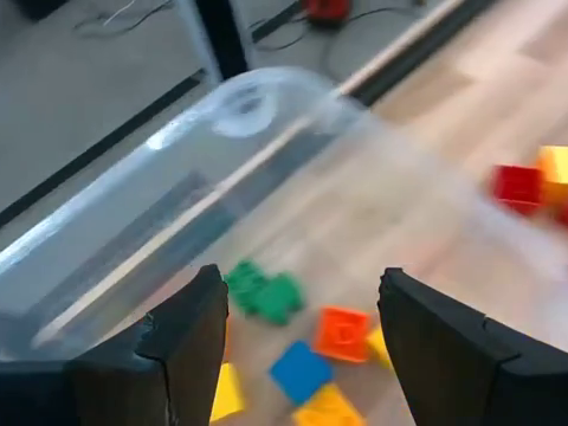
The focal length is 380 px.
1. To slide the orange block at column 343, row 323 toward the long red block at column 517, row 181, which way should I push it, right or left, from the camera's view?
right
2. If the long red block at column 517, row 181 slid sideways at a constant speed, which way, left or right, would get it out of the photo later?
left
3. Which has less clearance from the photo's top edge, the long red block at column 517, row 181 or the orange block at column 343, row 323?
the long red block
